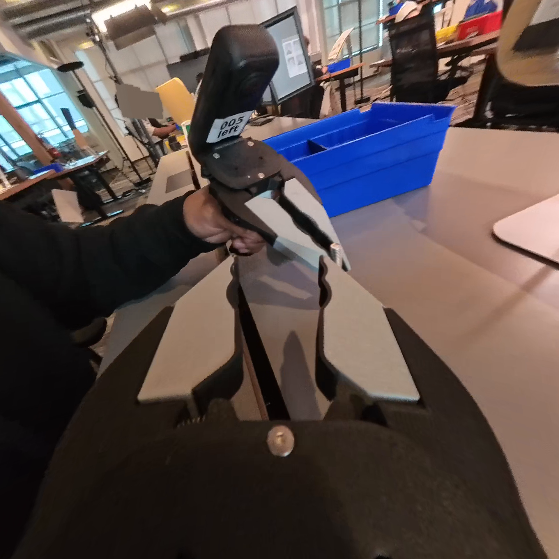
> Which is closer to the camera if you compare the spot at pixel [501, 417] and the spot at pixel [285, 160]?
spot at pixel [501, 417]
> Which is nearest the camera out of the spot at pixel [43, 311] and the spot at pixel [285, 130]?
spot at pixel [43, 311]
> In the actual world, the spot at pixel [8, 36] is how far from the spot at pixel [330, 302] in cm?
673.3
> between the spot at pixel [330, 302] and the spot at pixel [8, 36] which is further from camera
spot at pixel [8, 36]
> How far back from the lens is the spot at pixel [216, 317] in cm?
8.7
